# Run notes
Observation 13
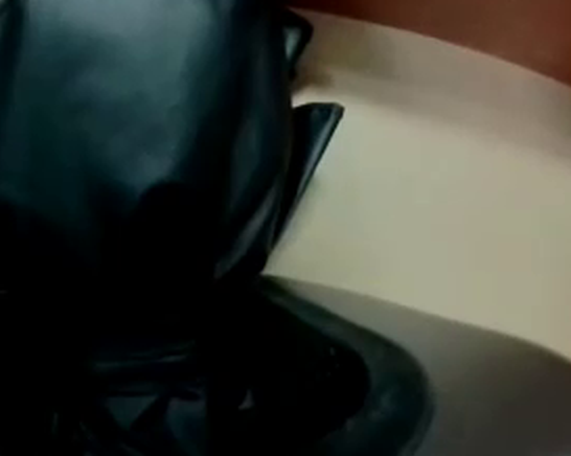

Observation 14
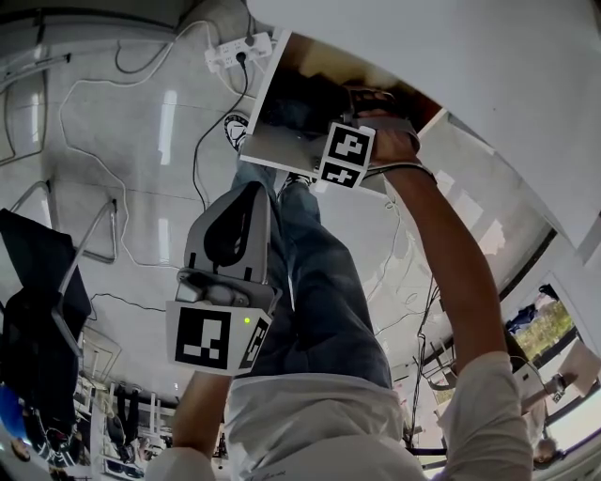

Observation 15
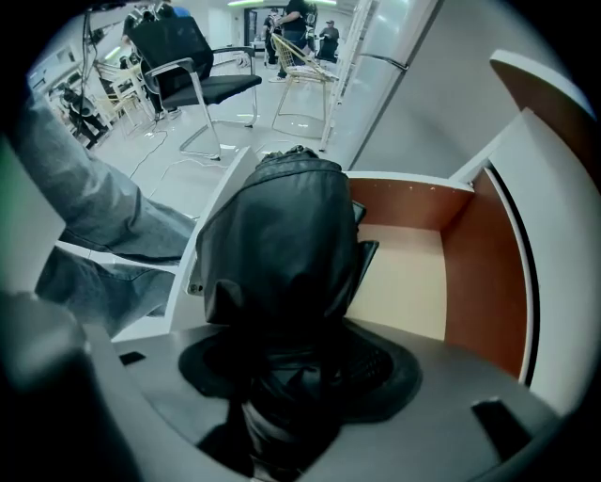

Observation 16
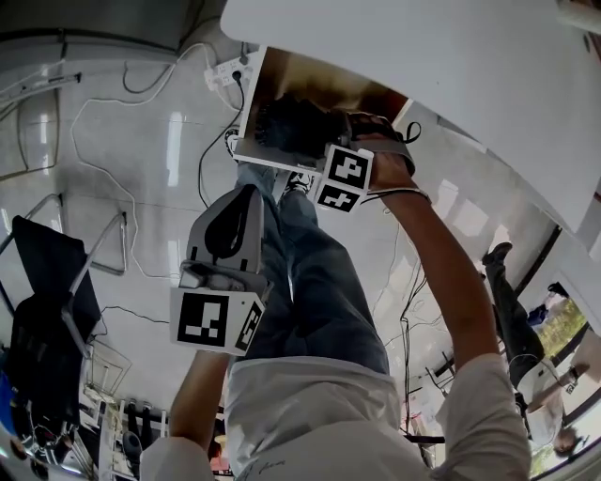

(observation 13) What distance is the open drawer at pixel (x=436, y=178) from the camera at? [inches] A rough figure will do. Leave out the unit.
5
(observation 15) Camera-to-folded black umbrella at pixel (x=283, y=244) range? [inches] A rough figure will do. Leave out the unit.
3
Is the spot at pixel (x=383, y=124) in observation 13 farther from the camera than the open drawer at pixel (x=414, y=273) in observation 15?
no
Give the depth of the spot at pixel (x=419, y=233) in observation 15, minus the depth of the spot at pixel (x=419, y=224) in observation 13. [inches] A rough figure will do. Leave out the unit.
2
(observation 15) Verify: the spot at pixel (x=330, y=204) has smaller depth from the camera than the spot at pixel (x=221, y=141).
yes
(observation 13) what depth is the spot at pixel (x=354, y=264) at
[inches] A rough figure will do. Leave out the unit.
5
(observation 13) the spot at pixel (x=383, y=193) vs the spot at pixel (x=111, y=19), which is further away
spot at pixel (x=383, y=193)
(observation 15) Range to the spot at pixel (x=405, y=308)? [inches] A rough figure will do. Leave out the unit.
6
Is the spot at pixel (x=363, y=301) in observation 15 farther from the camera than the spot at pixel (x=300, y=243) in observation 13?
yes
